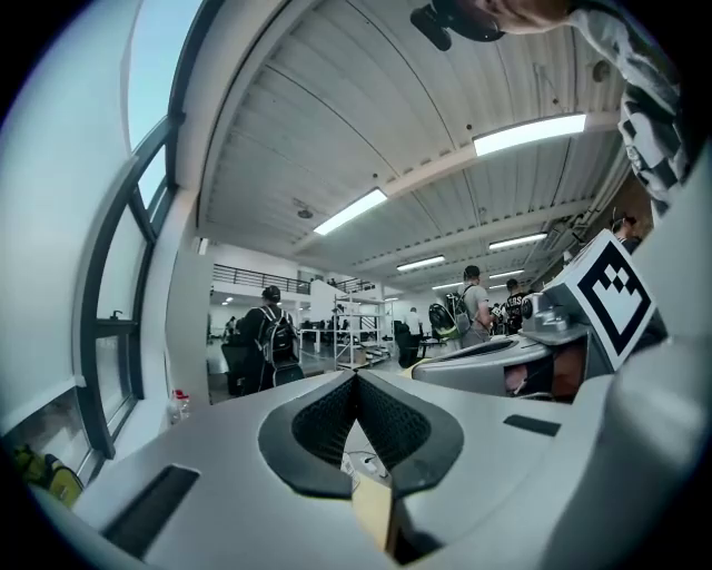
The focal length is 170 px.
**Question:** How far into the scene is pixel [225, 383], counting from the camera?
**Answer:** 2.11 m

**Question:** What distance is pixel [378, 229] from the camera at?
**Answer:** 3.00 m

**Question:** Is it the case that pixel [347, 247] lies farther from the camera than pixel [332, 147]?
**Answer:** yep

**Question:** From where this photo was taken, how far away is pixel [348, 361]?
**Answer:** 3.98 m

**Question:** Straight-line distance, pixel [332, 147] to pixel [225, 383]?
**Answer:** 3.53 m

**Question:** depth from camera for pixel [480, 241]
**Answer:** 3.20 m

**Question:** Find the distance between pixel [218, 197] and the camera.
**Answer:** 1.82 m

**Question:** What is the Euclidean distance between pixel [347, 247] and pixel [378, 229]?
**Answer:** 0.92 m

